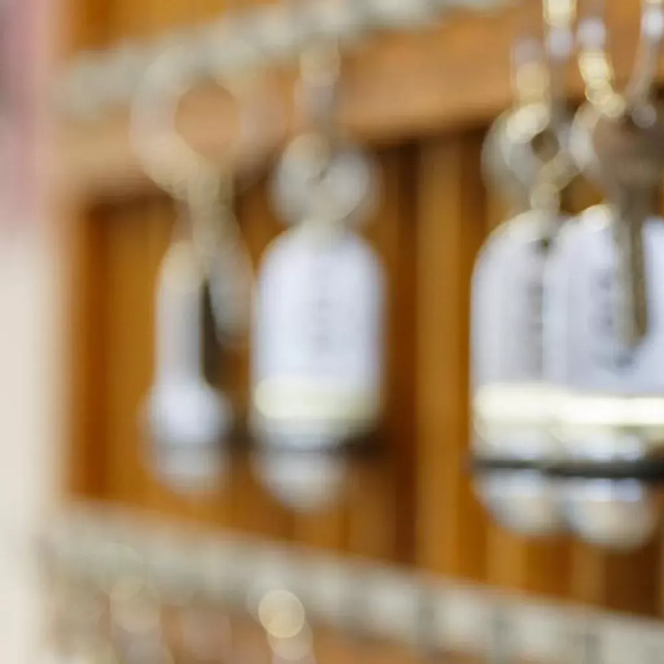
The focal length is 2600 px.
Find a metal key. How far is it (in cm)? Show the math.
Position in the image: (629, 194)
Edges: (627, 112), (635, 343)
Apparent size = √((635 − 627)² + (343 − 112)²) = 231 px
Actual size ≈ 5.8 cm
Distance from the camera = focal length × actual size ÷ apparent size = 2600 × 5.8 ÷ 231 = 65.3 cm
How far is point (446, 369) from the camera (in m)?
0.82
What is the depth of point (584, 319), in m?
0.66
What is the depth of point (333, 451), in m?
0.81
